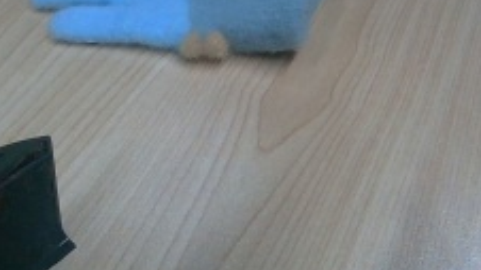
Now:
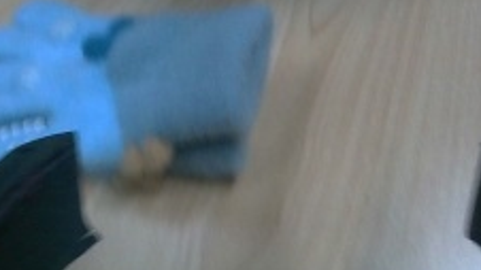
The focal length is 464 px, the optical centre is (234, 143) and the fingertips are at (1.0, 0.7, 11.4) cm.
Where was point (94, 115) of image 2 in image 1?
[166, 12]
